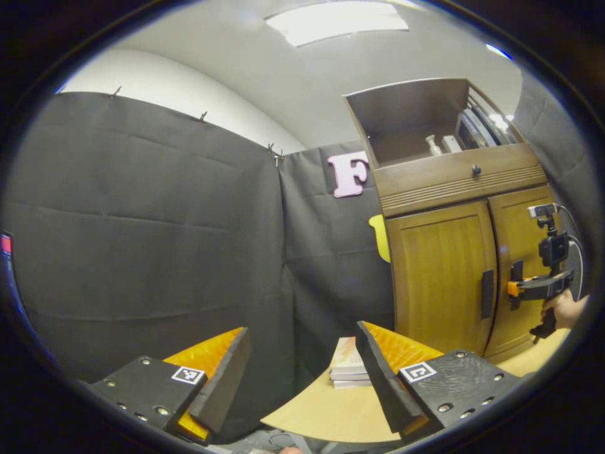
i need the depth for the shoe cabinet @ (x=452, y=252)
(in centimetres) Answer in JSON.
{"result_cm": 31.3}
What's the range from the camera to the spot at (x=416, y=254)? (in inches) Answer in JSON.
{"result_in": 13.8}
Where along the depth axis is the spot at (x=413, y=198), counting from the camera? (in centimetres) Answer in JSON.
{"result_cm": 36.4}
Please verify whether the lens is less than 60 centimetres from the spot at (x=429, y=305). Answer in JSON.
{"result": true}
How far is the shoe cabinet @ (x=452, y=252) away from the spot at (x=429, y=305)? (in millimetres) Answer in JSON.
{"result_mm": 129}
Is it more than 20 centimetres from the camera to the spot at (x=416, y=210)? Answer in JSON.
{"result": true}
